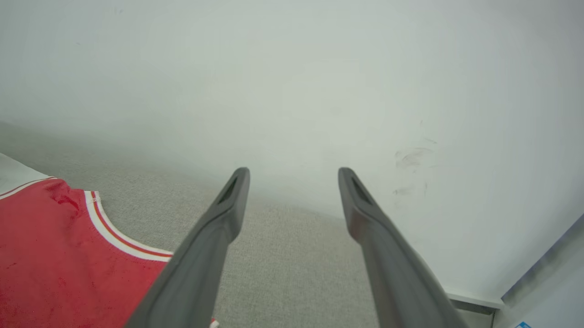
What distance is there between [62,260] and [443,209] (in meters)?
0.749

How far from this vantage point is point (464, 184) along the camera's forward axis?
558 millimetres

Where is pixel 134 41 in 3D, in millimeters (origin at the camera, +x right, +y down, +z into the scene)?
(-348, -268, 480)

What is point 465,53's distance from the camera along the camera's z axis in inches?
17.46

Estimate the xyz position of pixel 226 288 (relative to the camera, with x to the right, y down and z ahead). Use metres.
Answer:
(-0.070, 0.137, 0.235)

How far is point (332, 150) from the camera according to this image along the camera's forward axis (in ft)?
1.797

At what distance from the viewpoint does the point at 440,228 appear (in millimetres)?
616

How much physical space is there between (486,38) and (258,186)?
60.6cm

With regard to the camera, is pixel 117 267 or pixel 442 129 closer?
pixel 117 267

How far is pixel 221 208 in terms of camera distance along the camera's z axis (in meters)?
0.084

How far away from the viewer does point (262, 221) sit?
0.353 m

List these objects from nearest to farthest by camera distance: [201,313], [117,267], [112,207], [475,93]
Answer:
[201,313], [117,267], [112,207], [475,93]

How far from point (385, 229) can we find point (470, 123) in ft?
1.918

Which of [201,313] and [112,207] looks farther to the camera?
[112,207]

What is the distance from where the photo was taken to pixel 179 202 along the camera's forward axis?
13.17 inches

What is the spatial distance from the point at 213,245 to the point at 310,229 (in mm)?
318

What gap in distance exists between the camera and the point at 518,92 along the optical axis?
0.463 metres

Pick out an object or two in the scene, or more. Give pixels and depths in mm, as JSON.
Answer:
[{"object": "pale wall", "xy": [292, 68], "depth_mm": 481}]
